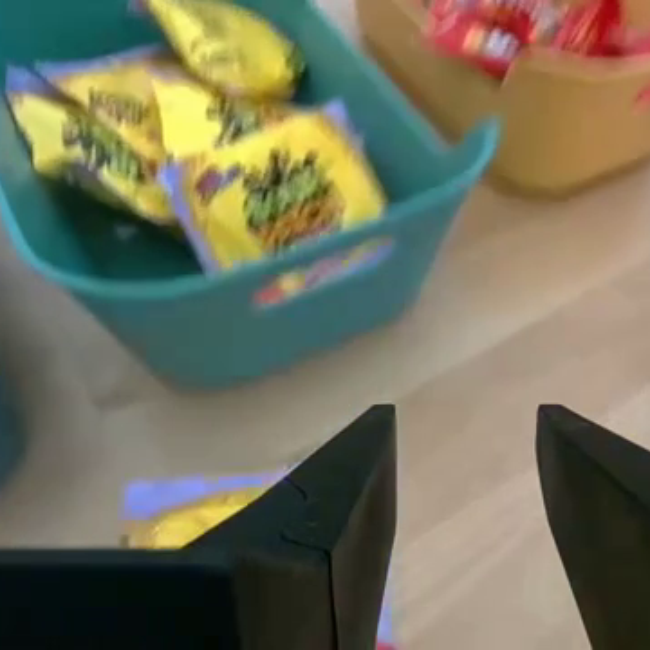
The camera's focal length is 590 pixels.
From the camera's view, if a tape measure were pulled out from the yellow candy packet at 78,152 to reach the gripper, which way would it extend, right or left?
right
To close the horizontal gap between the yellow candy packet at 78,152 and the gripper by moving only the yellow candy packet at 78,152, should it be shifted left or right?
right
